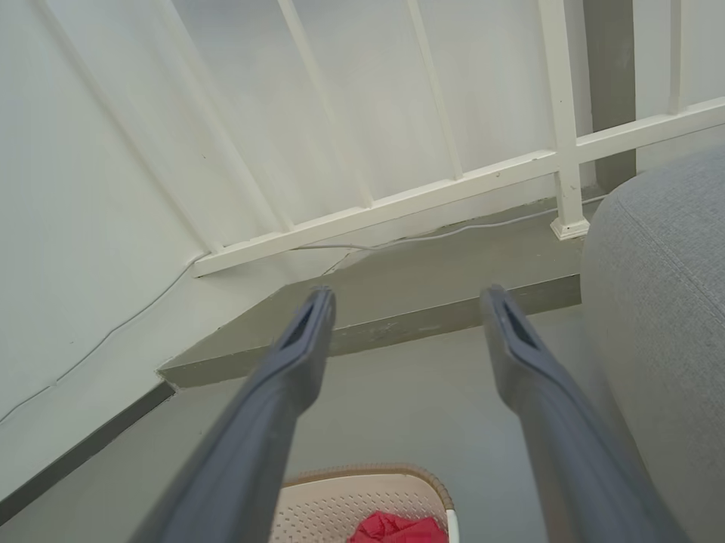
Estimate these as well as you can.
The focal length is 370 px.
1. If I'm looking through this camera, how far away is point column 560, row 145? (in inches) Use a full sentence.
The camera sees point column 560, row 145 at a depth of 25.1 in.
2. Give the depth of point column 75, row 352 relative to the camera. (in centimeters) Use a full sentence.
The distance between the lens and point column 75, row 352 is 81.6 cm.
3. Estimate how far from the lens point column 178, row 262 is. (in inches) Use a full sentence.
Point column 178, row 262 appears at a camera distance of 35.0 in.
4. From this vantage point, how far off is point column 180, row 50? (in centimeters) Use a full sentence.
From the lens, point column 180, row 50 is about 64.9 cm away.
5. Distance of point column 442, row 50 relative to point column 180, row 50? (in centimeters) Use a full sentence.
From point column 180, row 50 to point column 442, row 50 it is 52.8 cm.
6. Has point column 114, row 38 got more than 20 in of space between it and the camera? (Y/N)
Y
